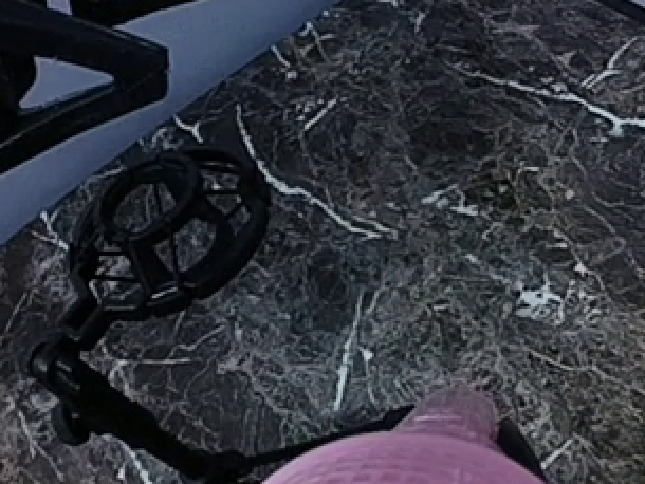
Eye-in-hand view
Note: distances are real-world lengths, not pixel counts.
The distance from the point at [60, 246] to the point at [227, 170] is 37.1 cm.
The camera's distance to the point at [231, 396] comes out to 47.7 cm.
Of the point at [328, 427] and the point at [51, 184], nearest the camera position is the point at [328, 427].
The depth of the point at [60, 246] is 63.7 cm.
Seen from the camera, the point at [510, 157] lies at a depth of 50.8 cm.
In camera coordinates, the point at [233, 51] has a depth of 74.1 cm.
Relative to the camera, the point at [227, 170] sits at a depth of 32.5 cm.
